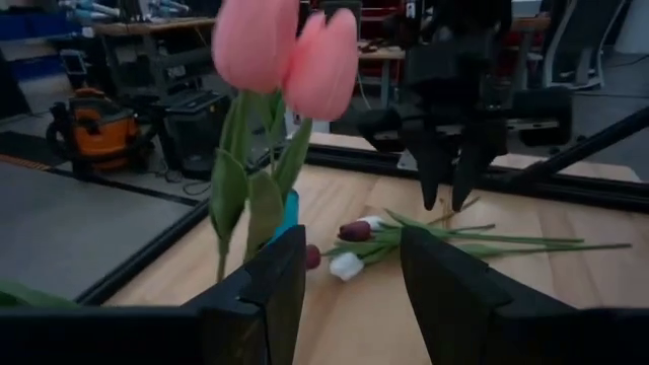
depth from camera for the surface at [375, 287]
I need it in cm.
About 42.4 cm from the camera.
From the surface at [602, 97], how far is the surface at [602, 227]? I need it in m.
Straight line: 4.051 m.
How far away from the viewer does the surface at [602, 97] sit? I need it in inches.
Somewhere near 137.5 in.
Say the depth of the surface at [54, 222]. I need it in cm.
200.1 cm or so.
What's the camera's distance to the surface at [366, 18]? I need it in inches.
Around 125.4 in.
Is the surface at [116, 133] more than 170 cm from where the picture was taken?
Yes.
